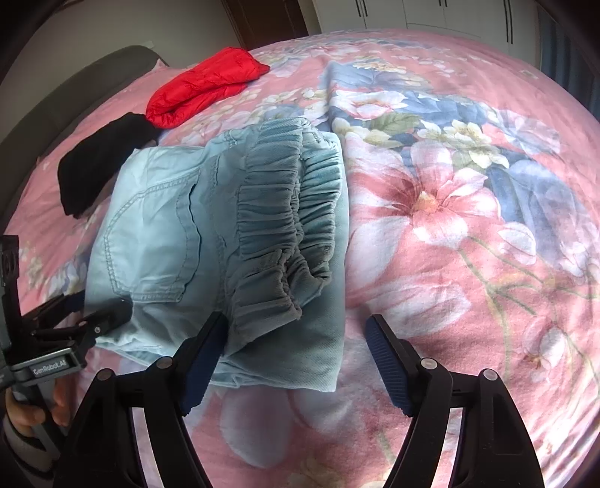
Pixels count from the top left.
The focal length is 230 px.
(1) Does the camera see the point at (223, 193) from a shorter distance than the point at (343, 363)? Reply YES or NO.
Solution: NO.
(2) The point at (434, 207) or the point at (287, 306), which one's closer?
Solution: The point at (287, 306).
(3) which one closer to camera, the point at (341, 224) or the point at (302, 76)?
Solution: The point at (341, 224).
(4) what depth is the point at (134, 190) at
Solution: 17.6 centimetres.
